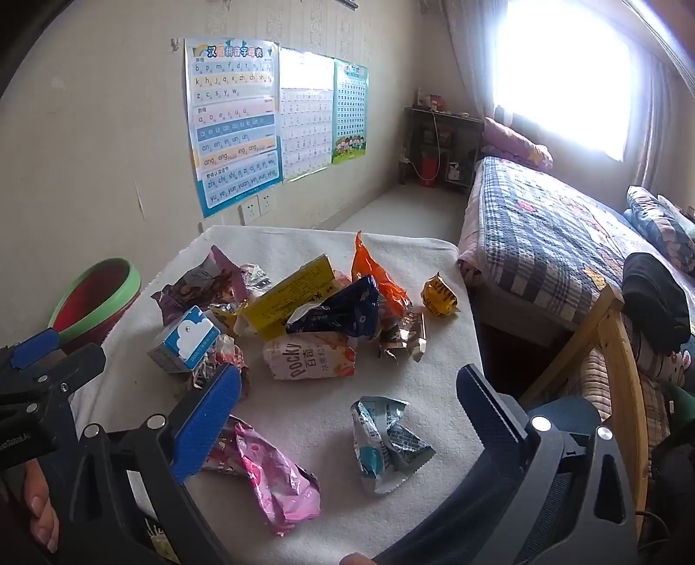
the Pocky pouch at column 313, row 354 distance from lens - 10.3 inches
deeper object, the pink wrapper at column 269, row 474 vs the bench at column 312, row 427 - the bench
farther from viewpoint the dark blue wrapper at column 343, row 311 vs the spot at pixel column 350, row 473 - the dark blue wrapper at column 343, row 311
camera distance difference the spot at pixel column 543, row 312 vs the long yellow box at column 287, row 300 - 4.4 inches
